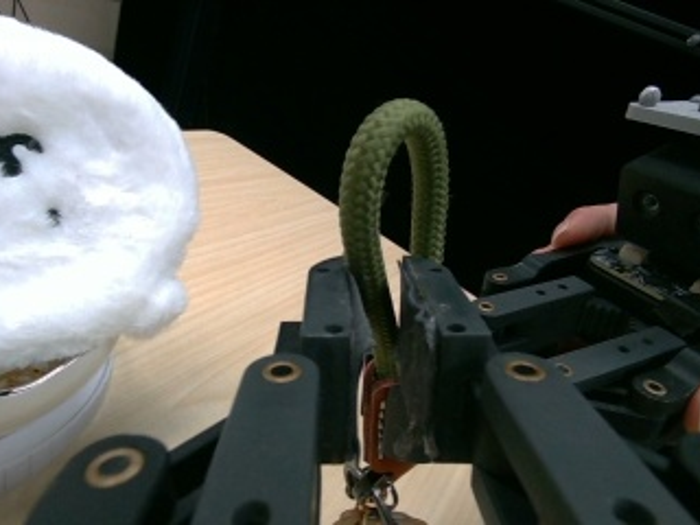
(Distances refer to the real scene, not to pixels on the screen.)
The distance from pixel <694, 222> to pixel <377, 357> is 11 centimeters.
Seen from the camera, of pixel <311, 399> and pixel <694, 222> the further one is pixel <694, 222>.
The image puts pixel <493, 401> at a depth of 7 centimeters.
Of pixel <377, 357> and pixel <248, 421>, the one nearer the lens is pixel <248, 421>.
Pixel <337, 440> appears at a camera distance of 8 centimeters.
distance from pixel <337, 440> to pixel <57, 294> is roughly 15 centimeters
